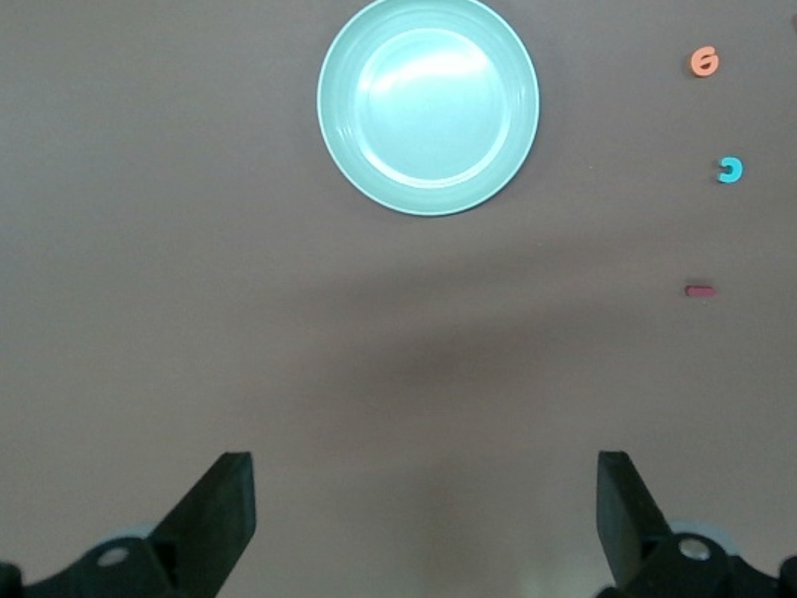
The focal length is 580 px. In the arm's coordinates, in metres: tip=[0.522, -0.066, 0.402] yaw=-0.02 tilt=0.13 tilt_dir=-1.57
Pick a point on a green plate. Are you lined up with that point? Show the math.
Green plate: at (427, 102)
Where the gripper would land: (452, 217)
Error right in the picture ≈ -0.020 m
Error up in the picture ≈ 0.108 m
Picture right, in the arm's axes = (cos(yaw), sin(yaw)) = (cos(-0.02), sin(-0.02)) = (1.000, -0.020)
Picture up, in the arm's axes = (-sin(yaw), cos(yaw)) = (0.020, 1.000)
Move = error right × picture right + error up × picture up = -0.020 × (1.000, -0.020) + 0.108 × (0.020, 1.000) = (-0.018, 0.108) m
New position = tip + move = (0.522, -0.066) + (-0.018, 0.108) = (0.504, 0.042) m
Length of the move = √((-0.018)² + 0.108²) = 0.109 m
Lined up (within 0.02 m)? 0.109 ≥ 0.02, so no
